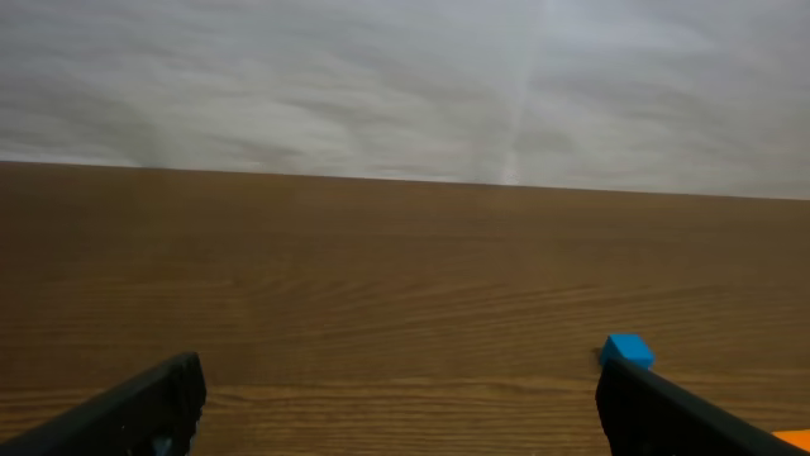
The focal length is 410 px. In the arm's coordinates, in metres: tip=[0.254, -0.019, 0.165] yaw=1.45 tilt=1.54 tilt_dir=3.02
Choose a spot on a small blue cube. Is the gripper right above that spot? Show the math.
Small blue cube: pixel (625, 346)
Spot straight below the gripper: below the image
Error right in the image ≈ 0.191 m
Error up in the image ≈ 0.189 m
Image right, in the arm's axes = (cos(yaw), sin(yaw)) = (cos(1.45), sin(1.45)) = (0.121, 0.993)
Image up, in the arm's axes = (-sin(yaw), cos(yaw)) = (-0.993, 0.121)
Move = error right × image right + error up × image up = 0.191 × (0.121, 0.993) + 0.189 × (-0.993, 0.121) = (-0.165, 0.213) m
Goal = tip + move = (0.254, -0.019) + (-0.165, 0.213) = (0.089, 0.194) m
Length of the move = √((-0.165)² + 0.213²) = 0.269 m
Lined up (within 0.02 m)? 0.269 ≥ 0.02, so no
